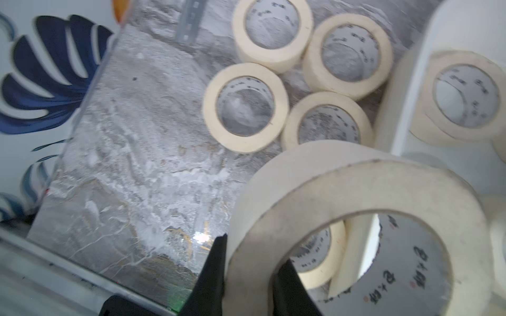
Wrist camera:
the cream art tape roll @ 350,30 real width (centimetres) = 11.5
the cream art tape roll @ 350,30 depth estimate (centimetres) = 25.5
